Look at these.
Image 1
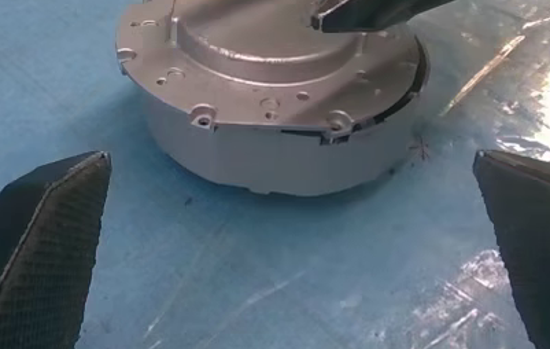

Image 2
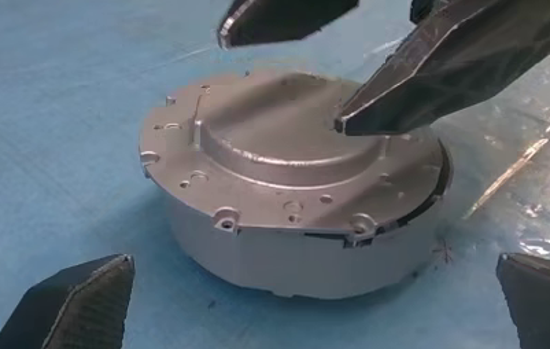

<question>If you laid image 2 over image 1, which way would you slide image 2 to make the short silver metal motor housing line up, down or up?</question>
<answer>up</answer>
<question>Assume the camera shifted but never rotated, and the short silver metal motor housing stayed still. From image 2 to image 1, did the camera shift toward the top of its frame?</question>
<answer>no</answer>
